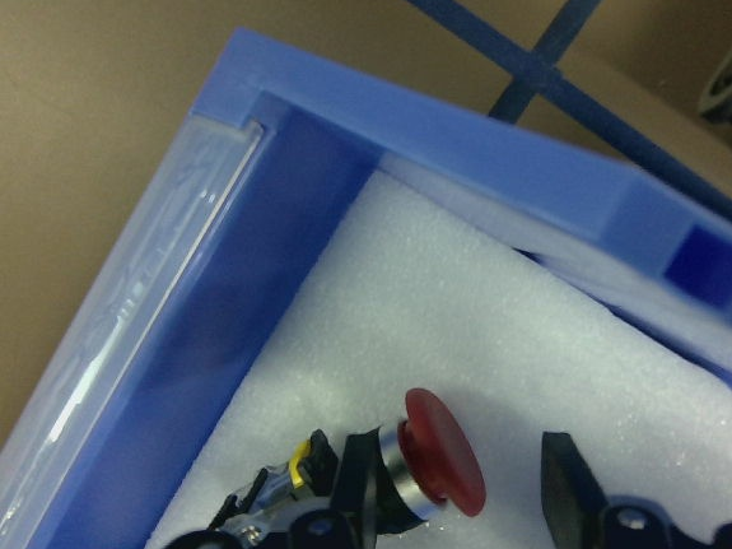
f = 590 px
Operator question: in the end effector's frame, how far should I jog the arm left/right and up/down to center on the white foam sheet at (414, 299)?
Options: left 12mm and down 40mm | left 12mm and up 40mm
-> left 12mm and up 40mm
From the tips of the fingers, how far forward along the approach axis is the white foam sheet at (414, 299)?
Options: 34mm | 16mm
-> 34mm
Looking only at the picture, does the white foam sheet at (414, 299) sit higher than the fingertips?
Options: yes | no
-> yes
